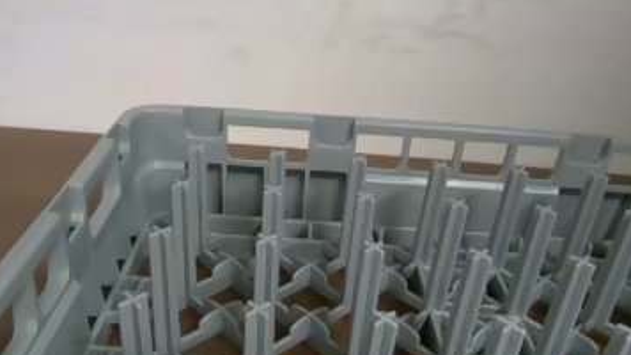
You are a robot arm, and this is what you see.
How much distance separates the camera from the dishwasher rack at column 438, row 254?
a: 775 mm b: 362 mm c: 1659 mm d: 169 mm
-> b
What's the depth to pixel column 500, row 242?
a: 428 mm b: 1199 mm c: 2006 mm d: 716 mm
-> a
Looking at this photo, what's the depth of pixel column 39, row 105?
a: 1129 mm b: 614 mm
-> b
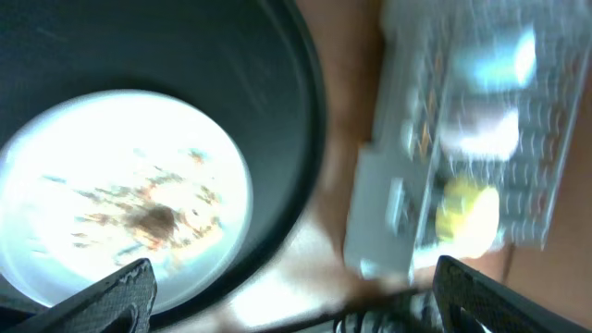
How much distance separates the camera from the round tray at column 277, row 110?
a: 90 mm b: 137 mm c: 211 mm d: 323 mm
-> d
What's the depth to pixel column 490, row 311?
a: 38 mm b: 69 mm
-> b
Looking at this photo, what's the depth of pixel column 122, row 291?
a: 346 mm b: 210 mm c: 128 mm d: 78 mm
-> d
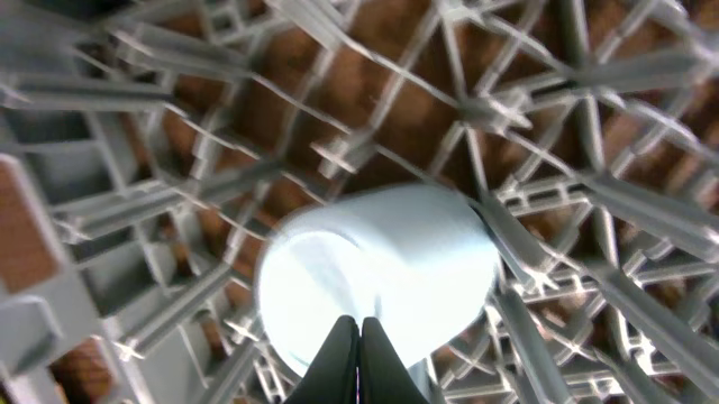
How much distance separates the camera from the cup at column 382, row 264?
a: 57 mm b: 31 mm c: 104 mm
-> c
What's the depth to pixel column 618, row 334?
a: 60 mm b: 353 mm c: 109 mm d: 196 mm
-> d
Looking at this photo, what's the depth of pixel column 622, row 357?
a: 987 mm b: 576 mm c: 337 mm d: 197 mm
-> d
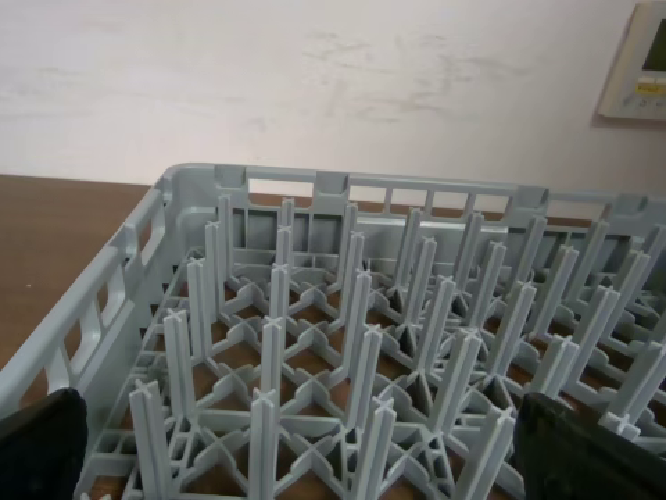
How much distance separates the camera from the rack at column 414, row 349?
a: 349 mm b: 164 mm
-> a
What's the depth to pixel column 264, row 202?
a: 771 mm b: 278 mm c: 463 mm d: 1285 mm
-> c
Looking at this photo, what's the depth of pixel column 469, row 102?
a: 587 mm b: 270 mm
-> a
